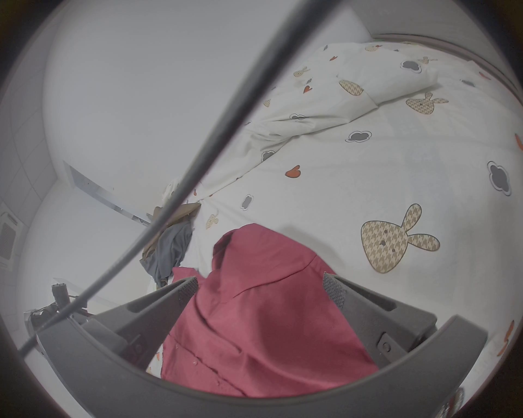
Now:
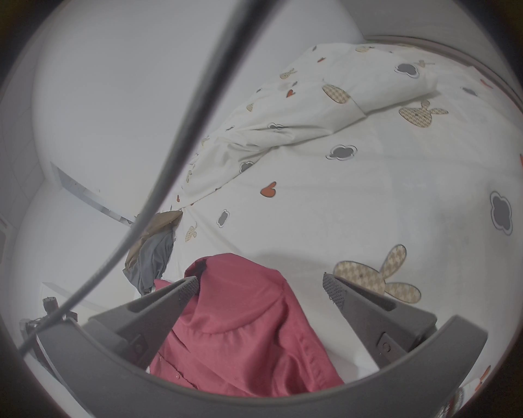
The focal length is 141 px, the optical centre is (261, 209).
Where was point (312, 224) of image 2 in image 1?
[337, 195]
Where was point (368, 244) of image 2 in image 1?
[388, 206]
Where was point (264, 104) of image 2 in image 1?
[281, 99]
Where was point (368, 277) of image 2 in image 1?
[392, 232]
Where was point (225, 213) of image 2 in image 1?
[248, 197]
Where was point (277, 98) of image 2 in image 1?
[294, 94]
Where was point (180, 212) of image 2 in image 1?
[198, 204]
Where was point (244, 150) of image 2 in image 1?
[266, 140]
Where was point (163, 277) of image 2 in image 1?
[182, 265]
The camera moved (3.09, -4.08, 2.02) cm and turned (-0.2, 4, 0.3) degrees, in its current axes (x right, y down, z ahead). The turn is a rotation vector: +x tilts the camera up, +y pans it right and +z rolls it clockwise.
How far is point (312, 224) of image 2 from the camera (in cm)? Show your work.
In image 1: (337, 195)
Lens distortion: too large to triangulate
Estimated depth: about 17.3 cm
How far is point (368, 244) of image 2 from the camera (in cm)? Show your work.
In image 1: (388, 206)
Lens distortion: too large to triangulate
Estimated depth: about 11.9 cm
